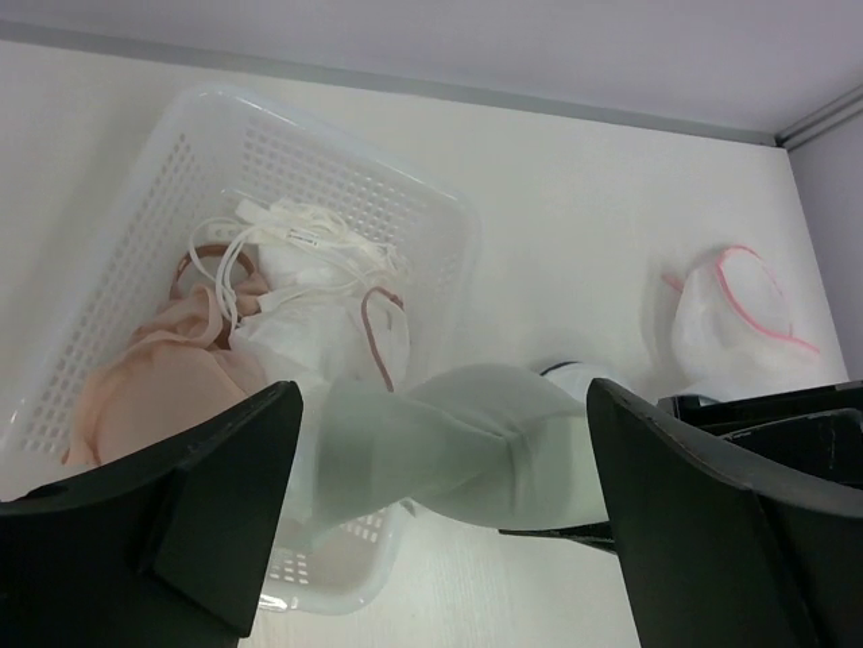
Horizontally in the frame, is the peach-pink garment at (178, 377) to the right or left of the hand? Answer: left
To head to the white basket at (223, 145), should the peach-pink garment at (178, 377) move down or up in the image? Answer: up
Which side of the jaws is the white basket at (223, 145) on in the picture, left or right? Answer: left
